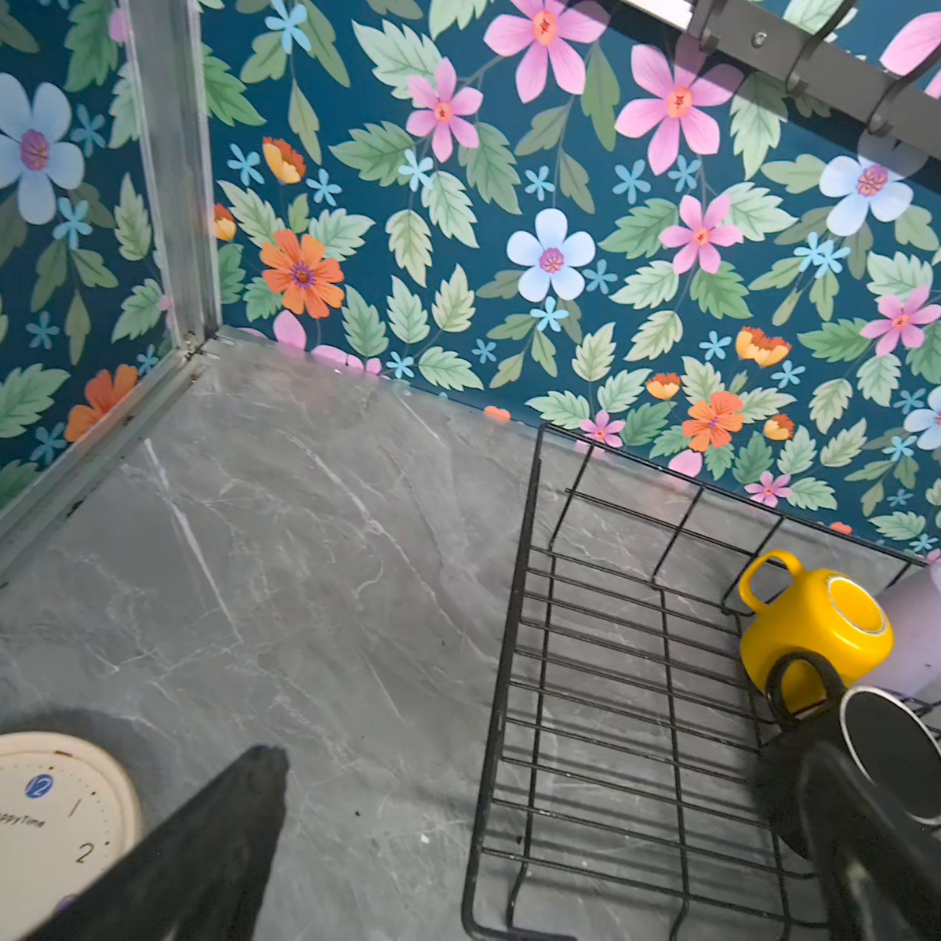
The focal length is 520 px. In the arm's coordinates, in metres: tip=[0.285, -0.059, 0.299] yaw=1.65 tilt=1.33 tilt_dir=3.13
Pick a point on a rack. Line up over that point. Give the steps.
Rack: pixel (529, 652)
Where the gripper would land: below the picture
Gap right in the picture ≈ 0.090 m
Gap up in the picture ≈ 0.202 m
Picture right, in the arm's axes = (cos(yaw), sin(yaw)) = (cos(1.65), sin(1.65)) = (-0.079, 0.997)
Picture up, in the arm's axes = (-sin(yaw), cos(yaw)) = (-0.997, -0.079)
Move = gap right * picture right + gap up * picture up = 0.090 * (-0.079, 0.997) + 0.202 * (-0.997, -0.079) = (-0.209, 0.074) m
New position = tip + move = (0.285, -0.059) + (-0.209, 0.074) = (0.076, 0.015) m
Distance to move = sqrt((-0.209)^2 + 0.074^2) = 0.222 m
Lined up before moving (within 0.02 m)? 0.222 >= 0.02, so no
